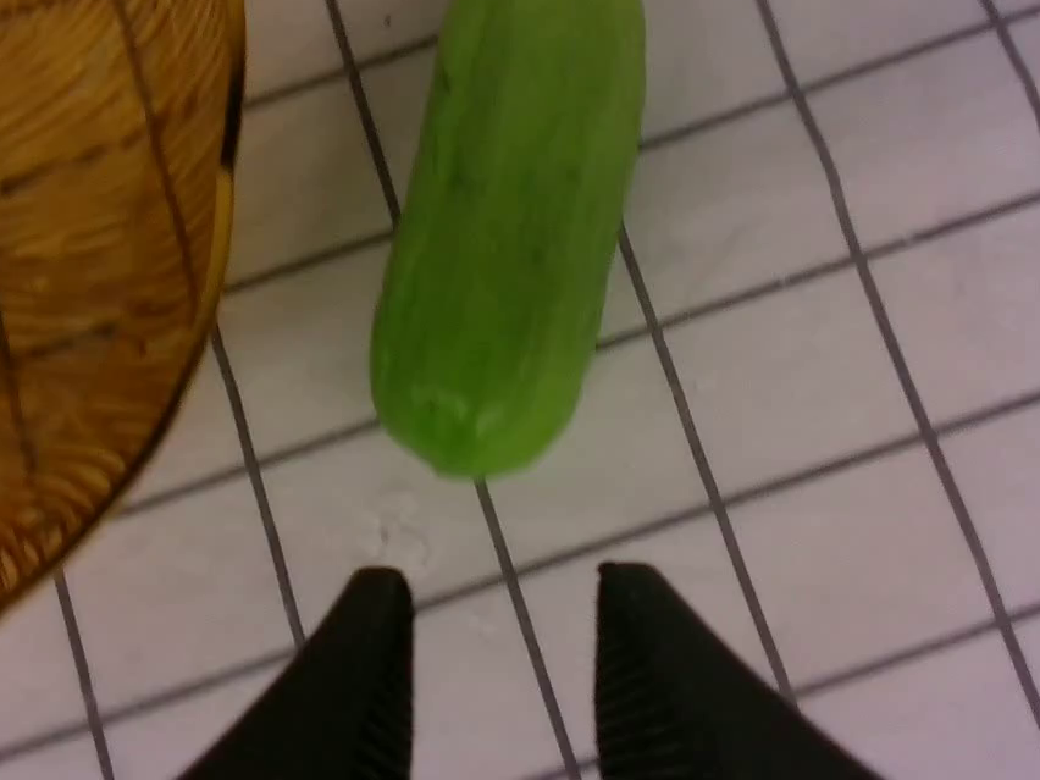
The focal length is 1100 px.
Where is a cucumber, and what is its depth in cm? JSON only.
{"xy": [507, 234], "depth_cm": 21.2}
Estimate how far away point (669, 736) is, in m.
0.083
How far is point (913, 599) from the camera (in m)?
0.240
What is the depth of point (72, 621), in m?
0.249
